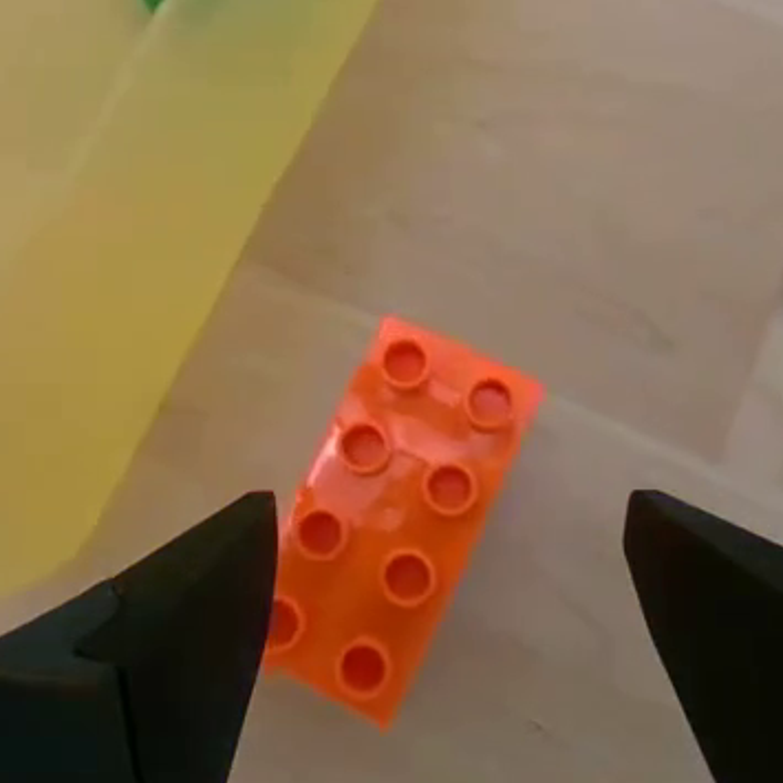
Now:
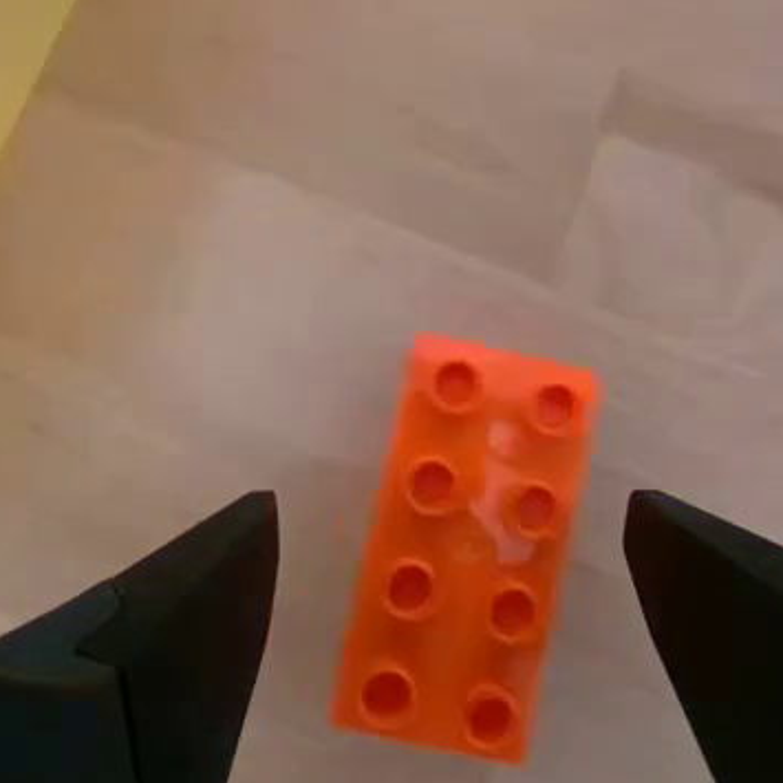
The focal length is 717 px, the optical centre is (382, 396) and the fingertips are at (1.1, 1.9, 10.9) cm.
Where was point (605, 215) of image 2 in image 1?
[780, 396]
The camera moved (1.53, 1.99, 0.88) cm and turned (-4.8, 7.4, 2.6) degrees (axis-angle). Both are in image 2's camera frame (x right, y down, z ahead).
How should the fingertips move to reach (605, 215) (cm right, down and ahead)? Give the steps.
In image 1: (780, 396)
Lens distortion: small
With the camera's turn undone = (780, 396) rotated by (4.8, -7.4, -2.6) degrees = (666, 322)
Disparity in y = 322 - 215 = 107 px
Pixels from centre = 322 - 396 = -74 px
Depth = (focal length * move down - pixels from centre * move ahead) / disparity = (717 * 1.99 - (-74) * 0.88) / 107 = (1426.83 - (-65.12)) / 107 = 1491.95 / 107 = 13.9 cm
Right of the camera = (x - centre x) * depth / focal length = (605 - 382) * 13.9 / 717 = 4.3 cm
Down from the camera = (y - centre y) * depth / focal length = (215 - 396) * 13.9 / 717 = -3.5 cm
Offset = (right, down, depth) - fingertips = (4.3, -3.5, 13.9) - (1.1, 1.9, 10.9) = (3.2, -5.4, 3.0) cm
Between the fingers? no
